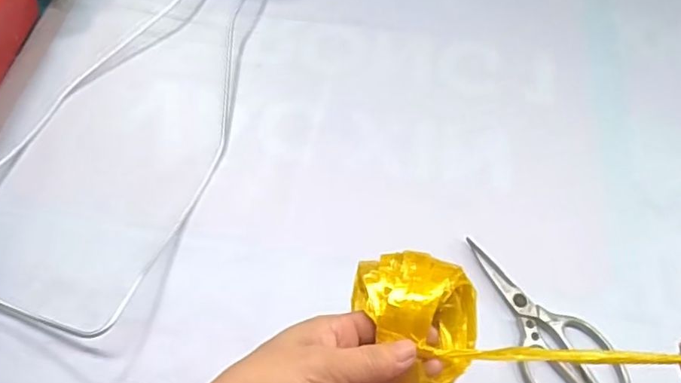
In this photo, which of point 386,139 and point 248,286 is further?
point 386,139

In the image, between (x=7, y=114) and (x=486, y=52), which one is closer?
(x=7, y=114)

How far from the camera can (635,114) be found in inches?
29.51

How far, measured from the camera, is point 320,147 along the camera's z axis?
0.702 metres

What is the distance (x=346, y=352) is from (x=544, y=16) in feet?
2.305

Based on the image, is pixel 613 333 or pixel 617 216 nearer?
pixel 613 333

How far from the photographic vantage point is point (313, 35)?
31.27 inches

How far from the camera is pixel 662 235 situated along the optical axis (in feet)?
2.212

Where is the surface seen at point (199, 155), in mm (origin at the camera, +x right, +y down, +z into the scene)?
(-179, -45, 701)

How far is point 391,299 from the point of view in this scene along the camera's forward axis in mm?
314

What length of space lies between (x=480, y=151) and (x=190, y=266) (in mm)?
371

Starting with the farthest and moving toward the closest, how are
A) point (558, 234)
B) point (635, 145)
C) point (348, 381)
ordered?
point (635, 145) → point (558, 234) → point (348, 381)

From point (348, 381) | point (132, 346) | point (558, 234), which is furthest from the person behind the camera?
point (558, 234)

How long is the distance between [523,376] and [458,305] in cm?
26.8

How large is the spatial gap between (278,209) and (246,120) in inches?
5.30

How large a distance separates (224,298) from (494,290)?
28.5 cm

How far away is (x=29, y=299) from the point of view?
1.872ft

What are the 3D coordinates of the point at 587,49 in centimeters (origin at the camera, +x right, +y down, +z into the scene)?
(34.4, -19.9, 80.4)

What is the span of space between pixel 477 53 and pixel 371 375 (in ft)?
1.928

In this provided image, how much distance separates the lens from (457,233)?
649mm

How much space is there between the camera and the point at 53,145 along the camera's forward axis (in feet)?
2.213

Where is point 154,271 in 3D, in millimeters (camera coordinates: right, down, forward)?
(-199, 85, 595)

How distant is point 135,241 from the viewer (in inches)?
24.46
